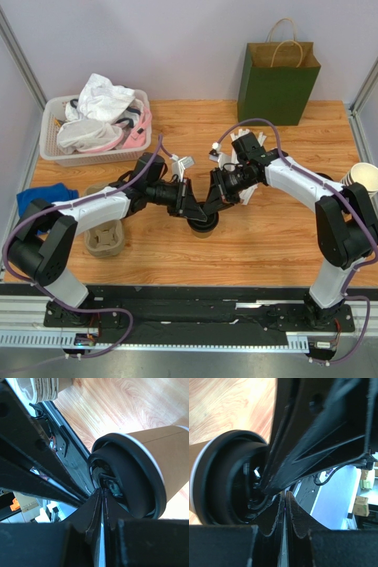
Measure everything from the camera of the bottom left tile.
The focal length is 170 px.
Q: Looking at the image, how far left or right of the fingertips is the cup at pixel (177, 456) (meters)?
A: 0.062m right
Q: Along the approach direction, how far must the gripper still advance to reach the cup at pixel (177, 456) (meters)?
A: Approximately 0.016m
